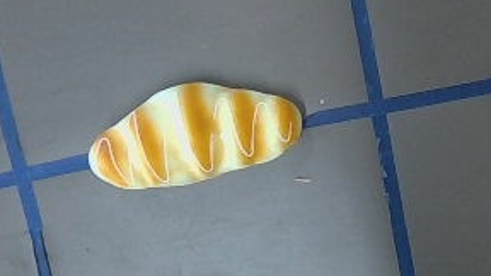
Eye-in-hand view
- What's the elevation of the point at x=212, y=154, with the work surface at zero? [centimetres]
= 2.6
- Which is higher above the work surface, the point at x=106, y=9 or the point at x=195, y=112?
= point at x=195, y=112
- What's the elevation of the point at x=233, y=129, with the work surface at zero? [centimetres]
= 2.5
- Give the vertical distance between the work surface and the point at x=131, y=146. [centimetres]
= 2.6
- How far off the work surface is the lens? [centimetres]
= 52.9
